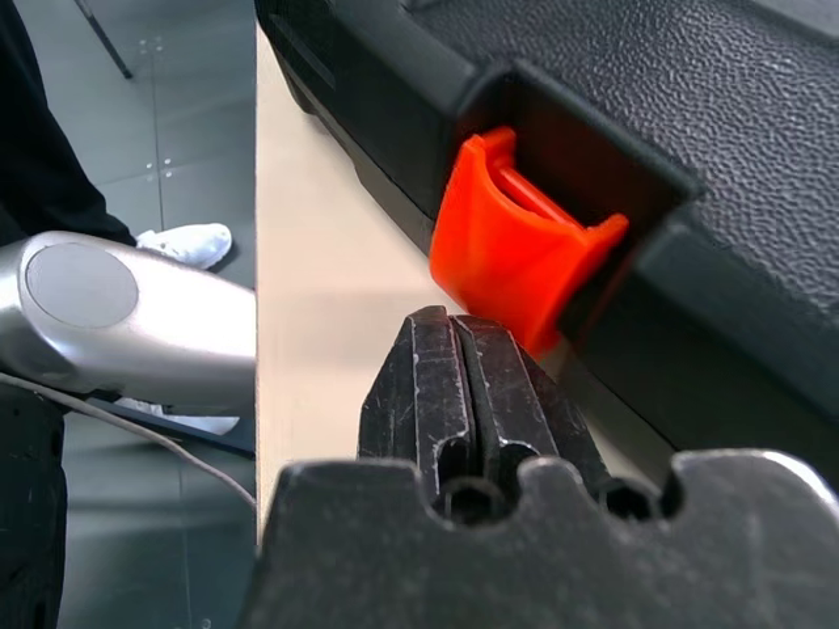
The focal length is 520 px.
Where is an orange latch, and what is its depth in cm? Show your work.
Position in the image: (519, 249)
Endpoints: (446, 191), (583, 283)
Apparent size = sqrt((583 - 446)**2 + (283 - 191)**2) = 165 px
Actual size ~ 2.7 cm
Distance from the camera = focal length * actual size / apparent size = 520 * 2.7 / 165 = 8.5 cm
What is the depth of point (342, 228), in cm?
14.3
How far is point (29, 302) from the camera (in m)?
0.257
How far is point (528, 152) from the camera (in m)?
0.089
